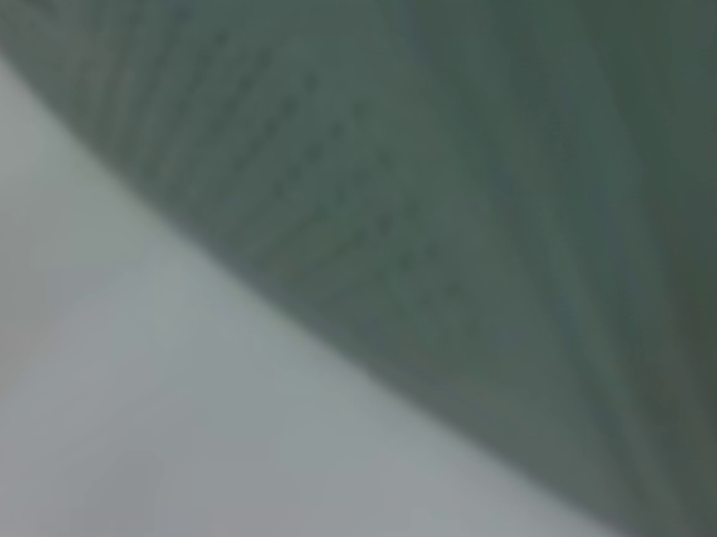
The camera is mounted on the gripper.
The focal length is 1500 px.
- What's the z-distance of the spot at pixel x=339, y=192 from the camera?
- Somewhere near 231 millimeters.
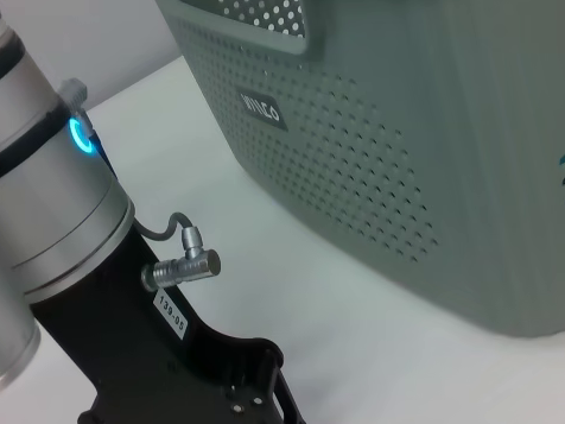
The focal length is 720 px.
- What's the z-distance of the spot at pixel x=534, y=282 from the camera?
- Somewhere near 317 millimeters.
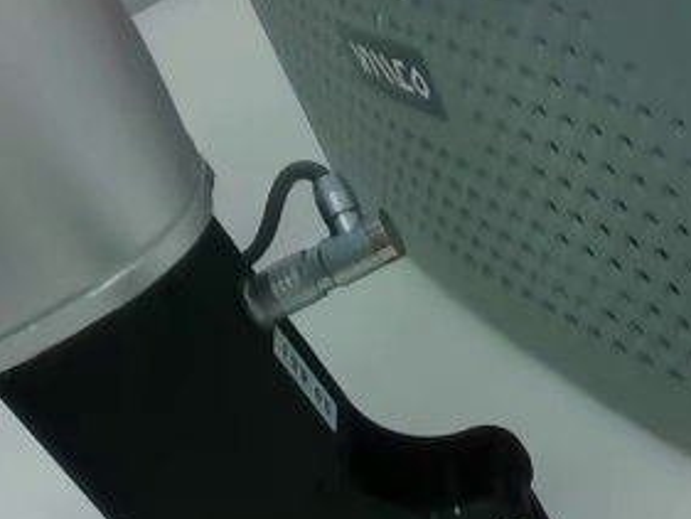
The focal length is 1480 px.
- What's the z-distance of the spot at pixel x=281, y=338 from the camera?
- Somewhere near 249 millimeters.
